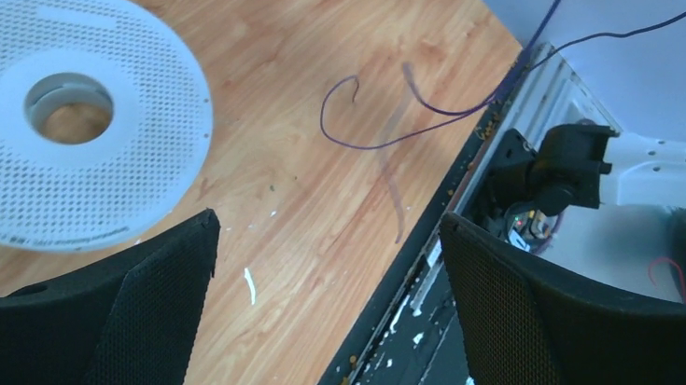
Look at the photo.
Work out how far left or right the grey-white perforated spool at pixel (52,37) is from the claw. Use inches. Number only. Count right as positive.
-8.0

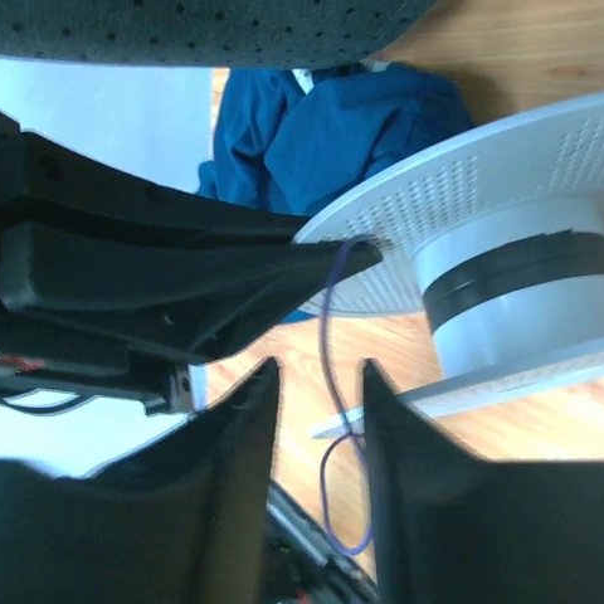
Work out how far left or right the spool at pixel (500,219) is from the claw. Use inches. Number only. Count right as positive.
2.5

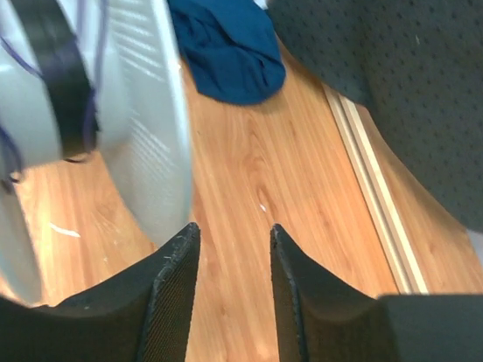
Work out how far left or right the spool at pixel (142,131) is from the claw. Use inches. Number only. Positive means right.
-1.6

